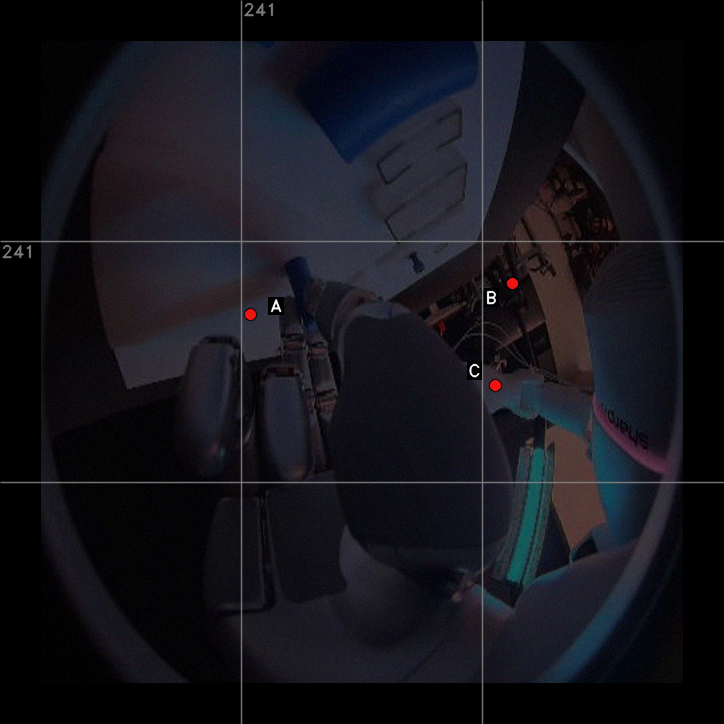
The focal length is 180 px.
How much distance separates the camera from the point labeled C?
Approximately 15.2 in.
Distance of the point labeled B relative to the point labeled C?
Approximately 14.6 in.
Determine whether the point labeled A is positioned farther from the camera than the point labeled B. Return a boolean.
False
